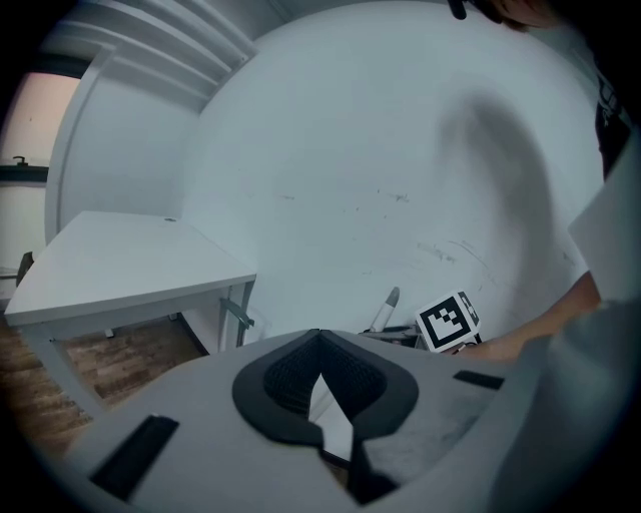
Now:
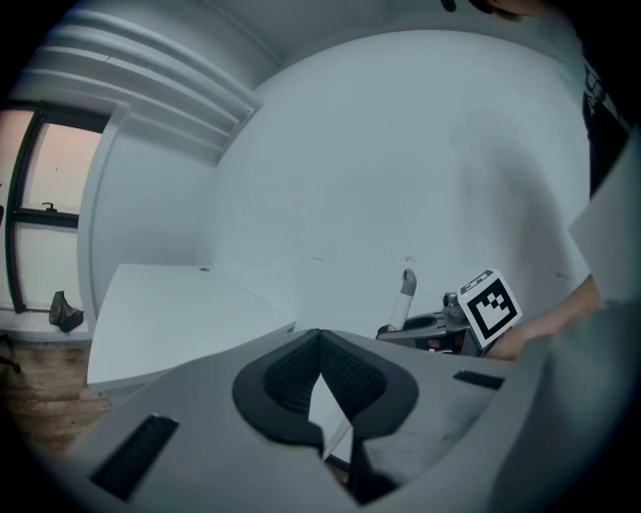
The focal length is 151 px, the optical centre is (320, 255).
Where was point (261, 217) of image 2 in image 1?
[234, 158]
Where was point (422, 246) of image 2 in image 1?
[417, 186]
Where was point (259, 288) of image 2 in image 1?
[222, 237]
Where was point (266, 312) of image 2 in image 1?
[224, 262]
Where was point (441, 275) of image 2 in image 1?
[439, 223]
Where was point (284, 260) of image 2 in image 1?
[251, 201]
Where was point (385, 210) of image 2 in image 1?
[375, 142]
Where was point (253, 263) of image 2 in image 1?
[219, 208]
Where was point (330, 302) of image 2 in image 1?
[296, 250]
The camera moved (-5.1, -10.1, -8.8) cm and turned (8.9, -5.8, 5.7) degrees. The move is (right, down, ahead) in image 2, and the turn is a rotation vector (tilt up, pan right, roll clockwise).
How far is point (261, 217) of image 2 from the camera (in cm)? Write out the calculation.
Match in image 1: (234, 158)
Lens distortion: too large to triangulate
Depth ≈ 68.6 cm
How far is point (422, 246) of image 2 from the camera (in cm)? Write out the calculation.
Match in image 1: (417, 186)
Lens distortion: too large to triangulate
Depth ≈ 35.5 cm
